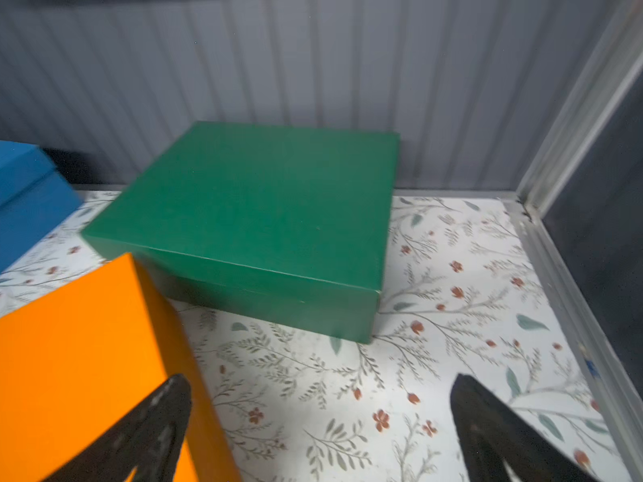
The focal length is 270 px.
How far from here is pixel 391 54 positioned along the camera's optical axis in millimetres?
364

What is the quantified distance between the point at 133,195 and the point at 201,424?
0.255 metres

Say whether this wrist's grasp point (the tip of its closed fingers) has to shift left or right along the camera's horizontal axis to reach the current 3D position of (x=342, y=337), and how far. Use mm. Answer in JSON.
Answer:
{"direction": "right", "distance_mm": 23}

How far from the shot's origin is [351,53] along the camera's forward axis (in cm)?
36.9

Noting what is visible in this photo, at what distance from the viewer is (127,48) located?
1.313 feet

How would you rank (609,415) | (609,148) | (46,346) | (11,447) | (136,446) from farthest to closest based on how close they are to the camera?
(609,148) > (609,415) > (46,346) > (11,447) > (136,446)

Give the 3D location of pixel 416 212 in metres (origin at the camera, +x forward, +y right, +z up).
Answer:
(0.450, 0.157, 0.045)

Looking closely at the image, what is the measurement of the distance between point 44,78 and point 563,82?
80.1 cm

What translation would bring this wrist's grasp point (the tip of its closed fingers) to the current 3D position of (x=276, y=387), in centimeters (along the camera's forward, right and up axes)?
(20.1, -5.1, -9.9)

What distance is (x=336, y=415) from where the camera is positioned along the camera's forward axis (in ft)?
0.906

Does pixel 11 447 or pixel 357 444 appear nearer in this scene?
pixel 11 447

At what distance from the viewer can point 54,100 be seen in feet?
1.563

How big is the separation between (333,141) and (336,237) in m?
0.171

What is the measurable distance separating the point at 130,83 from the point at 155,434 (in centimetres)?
53.5

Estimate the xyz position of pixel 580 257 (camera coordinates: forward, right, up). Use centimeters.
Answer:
(38.4, 37.0, -2.2)

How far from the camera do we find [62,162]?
0.579 metres

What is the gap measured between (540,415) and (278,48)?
0.505 metres

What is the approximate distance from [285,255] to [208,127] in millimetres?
286

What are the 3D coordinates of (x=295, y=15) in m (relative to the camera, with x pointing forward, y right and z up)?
(0.347, -0.034, 0.273)

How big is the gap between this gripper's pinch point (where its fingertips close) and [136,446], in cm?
5.5

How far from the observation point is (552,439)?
25.2 cm

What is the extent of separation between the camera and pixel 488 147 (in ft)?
1.440

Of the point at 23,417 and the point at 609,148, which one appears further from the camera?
the point at 609,148

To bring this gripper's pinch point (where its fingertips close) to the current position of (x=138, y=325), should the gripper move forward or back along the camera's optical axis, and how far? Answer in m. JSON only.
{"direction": "forward", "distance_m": 0.131}

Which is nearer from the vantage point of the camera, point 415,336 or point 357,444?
point 357,444

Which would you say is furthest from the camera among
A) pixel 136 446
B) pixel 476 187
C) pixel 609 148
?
pixel 476 187

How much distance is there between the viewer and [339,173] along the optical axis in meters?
0.332
